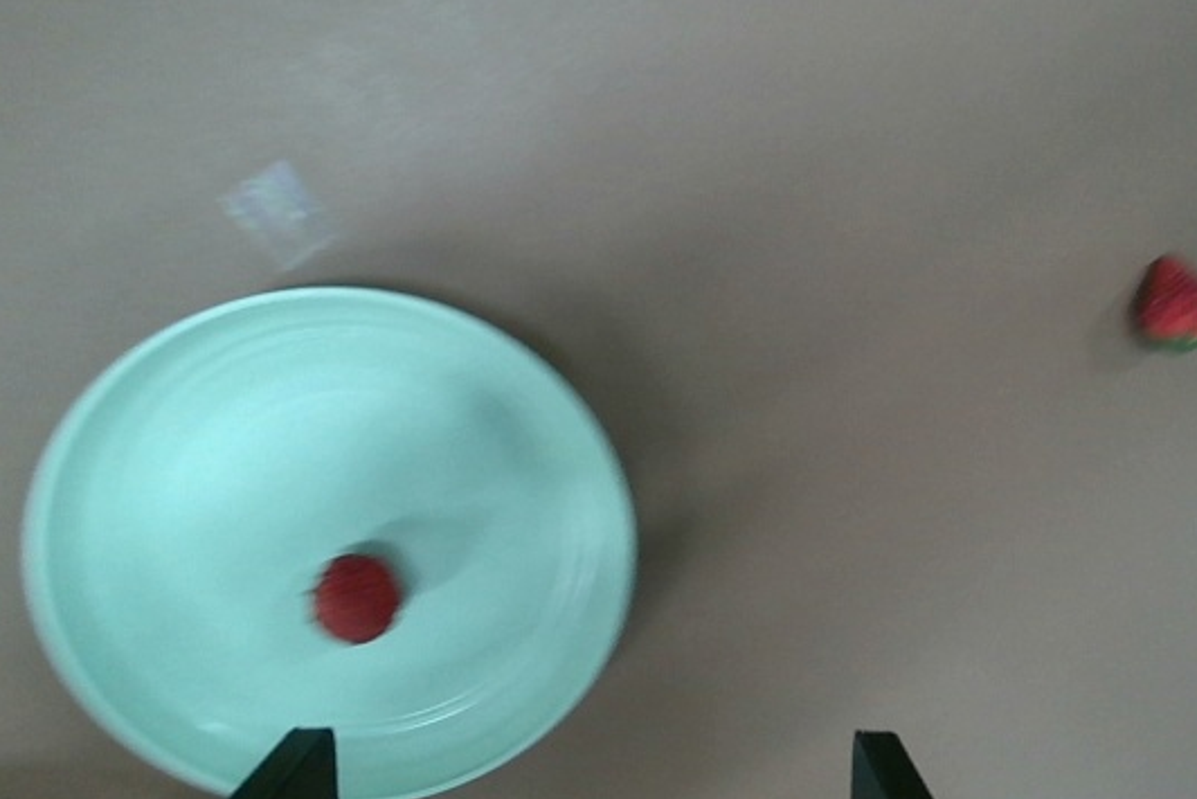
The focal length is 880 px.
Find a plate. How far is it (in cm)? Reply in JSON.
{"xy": [199, 431], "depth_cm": 30.0}
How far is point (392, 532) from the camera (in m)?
0.324
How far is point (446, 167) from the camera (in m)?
0.298
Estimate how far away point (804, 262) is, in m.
0.331
